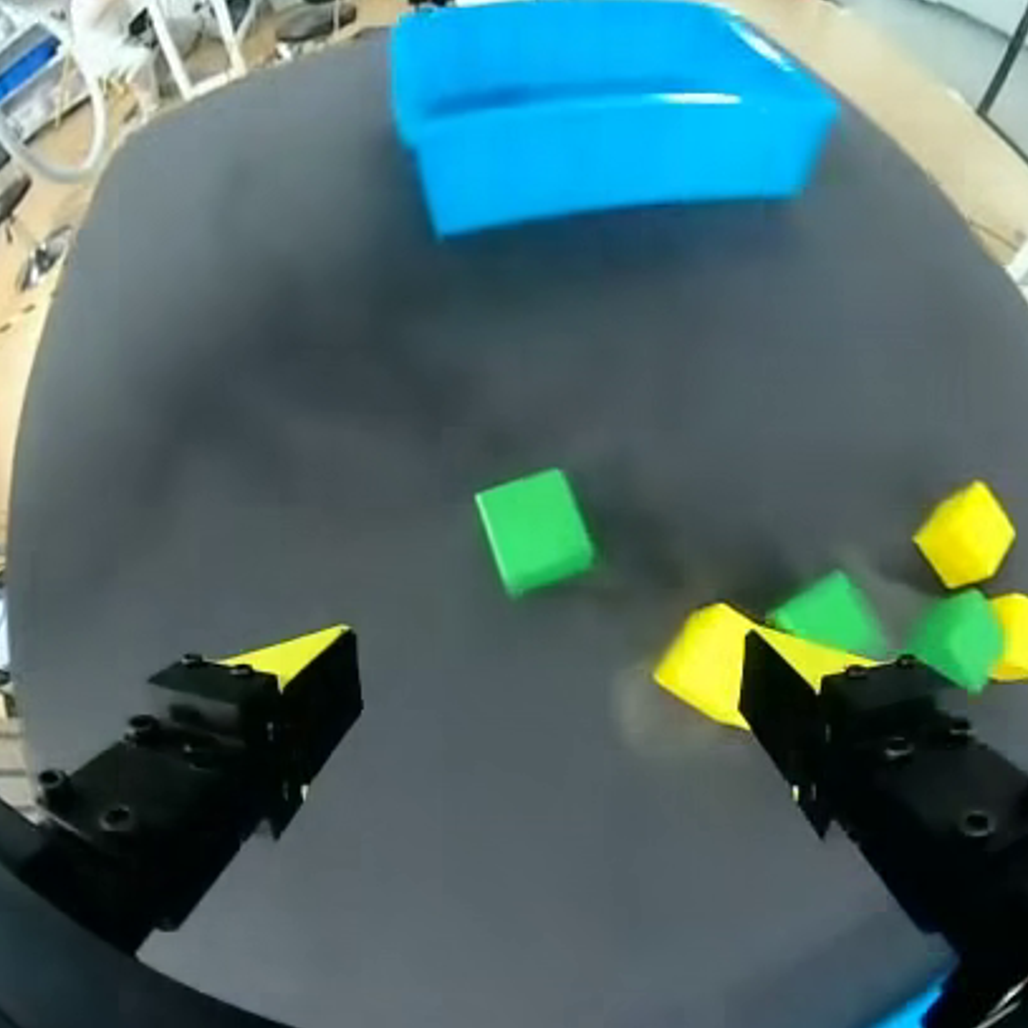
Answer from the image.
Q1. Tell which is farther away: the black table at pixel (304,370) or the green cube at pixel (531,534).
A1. Looks like the black table.

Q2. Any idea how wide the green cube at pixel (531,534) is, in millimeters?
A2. Just about 30 millimeters.

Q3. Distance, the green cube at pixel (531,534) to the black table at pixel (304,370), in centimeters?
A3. It's about 13.6 centimeters.

